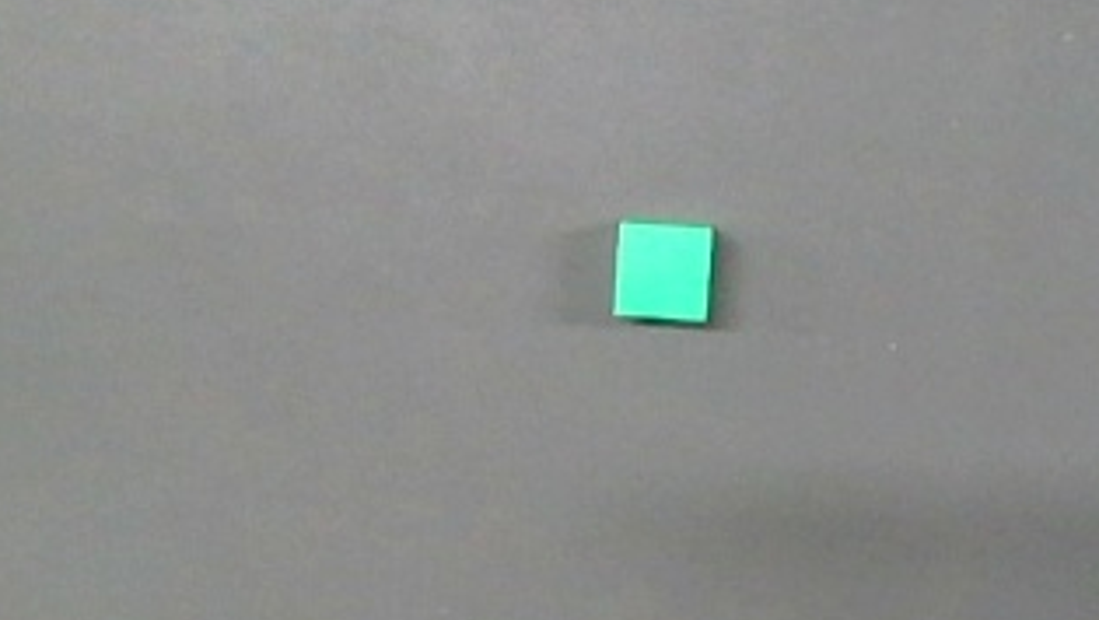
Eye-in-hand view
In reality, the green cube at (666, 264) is 3.6 cm wide.
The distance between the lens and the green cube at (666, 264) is 51.3 cm.
